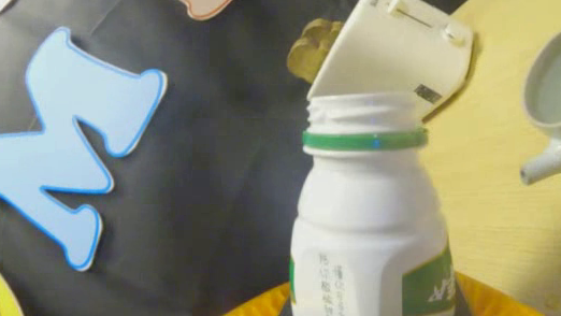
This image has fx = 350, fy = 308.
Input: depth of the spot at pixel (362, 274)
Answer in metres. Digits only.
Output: 0.091
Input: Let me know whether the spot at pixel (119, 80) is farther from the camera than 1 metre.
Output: no
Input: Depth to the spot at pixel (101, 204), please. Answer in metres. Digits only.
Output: 0.501
